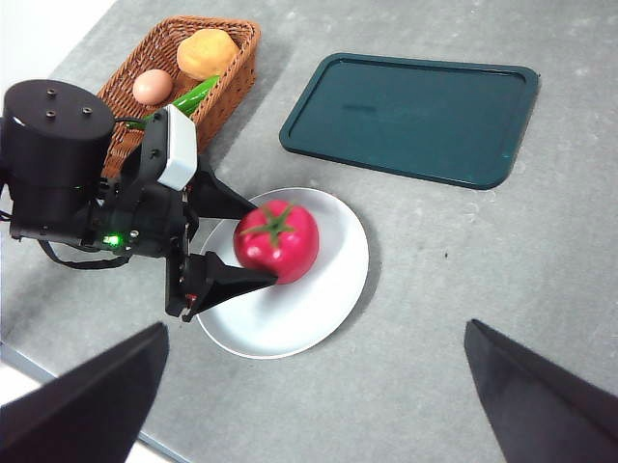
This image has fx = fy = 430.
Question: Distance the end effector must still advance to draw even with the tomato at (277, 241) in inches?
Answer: 10.1 inches

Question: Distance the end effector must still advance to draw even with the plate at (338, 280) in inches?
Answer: 10.6 inches

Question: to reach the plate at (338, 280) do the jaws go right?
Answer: yes

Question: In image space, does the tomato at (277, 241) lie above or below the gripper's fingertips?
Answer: above

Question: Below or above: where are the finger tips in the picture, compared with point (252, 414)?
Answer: above

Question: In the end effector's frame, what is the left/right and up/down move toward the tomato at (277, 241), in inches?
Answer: left: 1.4 inches / down: 3.1 inches

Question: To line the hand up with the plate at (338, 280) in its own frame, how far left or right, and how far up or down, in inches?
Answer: right: 0.8 inches / down: 4.9 inches

